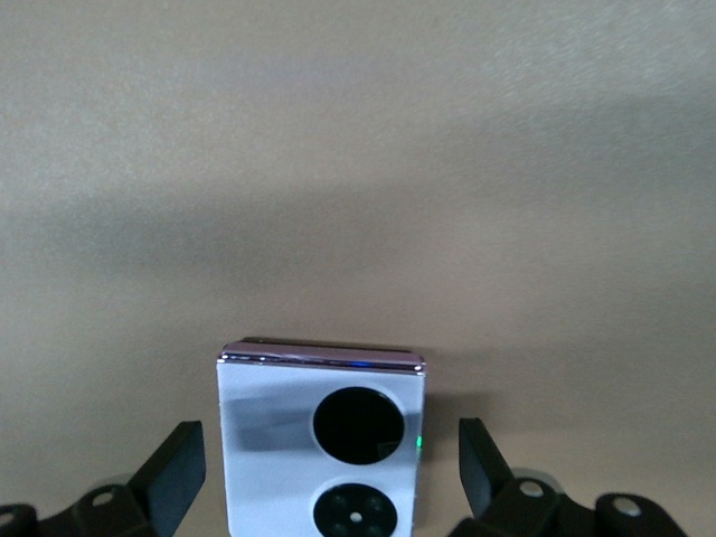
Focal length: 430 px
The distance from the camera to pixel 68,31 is 5.5 inches.
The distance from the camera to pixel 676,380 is 6.1 inches.
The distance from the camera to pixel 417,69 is 5.3 inches.
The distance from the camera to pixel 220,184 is 5.8 inches.
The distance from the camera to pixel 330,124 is 5.5 inches.
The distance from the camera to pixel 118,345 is 6.6 inches.
